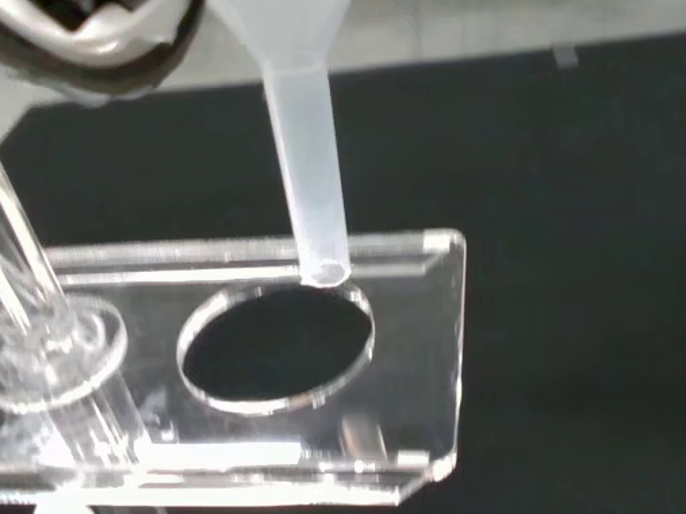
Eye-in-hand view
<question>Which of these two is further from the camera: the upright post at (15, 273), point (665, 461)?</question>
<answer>Point (665, 461).</answer>
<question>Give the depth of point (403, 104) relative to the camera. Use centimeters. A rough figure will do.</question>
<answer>~68 cm.</answer>
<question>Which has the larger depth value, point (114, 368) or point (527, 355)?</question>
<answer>Point (527, 355).</answer>
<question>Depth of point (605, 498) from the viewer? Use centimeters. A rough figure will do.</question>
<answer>~36 cm.</answer>
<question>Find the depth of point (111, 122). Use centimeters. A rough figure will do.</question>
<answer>~73 cm.</answer>
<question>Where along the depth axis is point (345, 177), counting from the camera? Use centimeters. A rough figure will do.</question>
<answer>~61 cm.</answer>
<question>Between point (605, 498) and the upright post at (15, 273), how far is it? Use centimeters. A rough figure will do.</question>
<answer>~27 cm.</answer>
